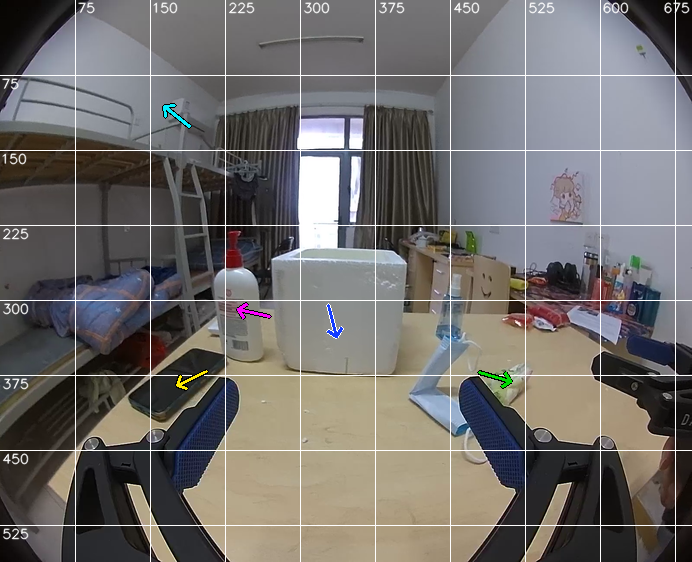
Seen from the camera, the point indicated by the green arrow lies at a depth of 28.8 cm.
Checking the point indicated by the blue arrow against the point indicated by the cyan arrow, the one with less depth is the point indicated by the blue arrow.
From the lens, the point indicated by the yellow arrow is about 28.3 cm away.
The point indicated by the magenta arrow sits 35.5 cm from the camera.
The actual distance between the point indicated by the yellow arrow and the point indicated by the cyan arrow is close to 341.8 cm.
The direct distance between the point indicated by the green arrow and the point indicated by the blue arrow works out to 24.0 cm.
